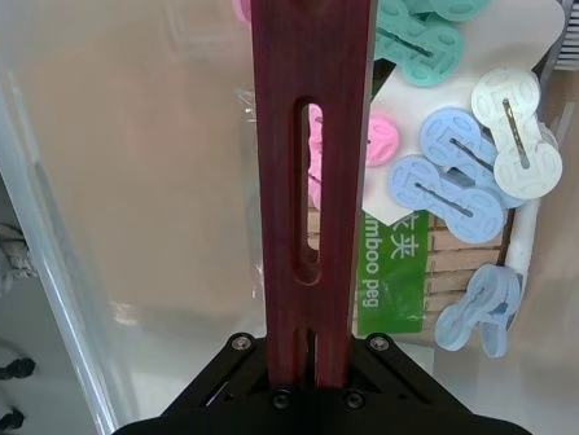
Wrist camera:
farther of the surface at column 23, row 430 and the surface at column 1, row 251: the surface at column 23, row 430
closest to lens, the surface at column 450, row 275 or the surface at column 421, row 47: the surface at column 421, row 47
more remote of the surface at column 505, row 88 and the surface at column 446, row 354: the surface at column 446, row 354
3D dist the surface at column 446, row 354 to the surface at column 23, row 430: 72.2 in
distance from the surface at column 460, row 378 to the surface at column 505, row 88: 7.2 in
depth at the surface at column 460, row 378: 12.1 in
